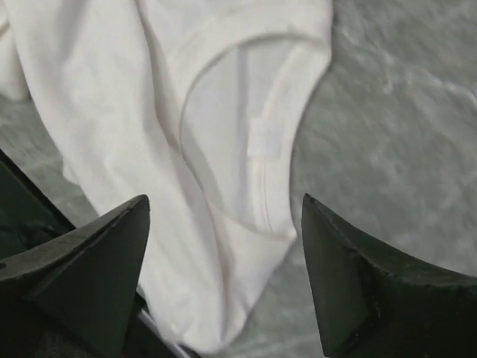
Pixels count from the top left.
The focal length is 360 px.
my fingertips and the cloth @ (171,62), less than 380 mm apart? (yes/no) Yes.
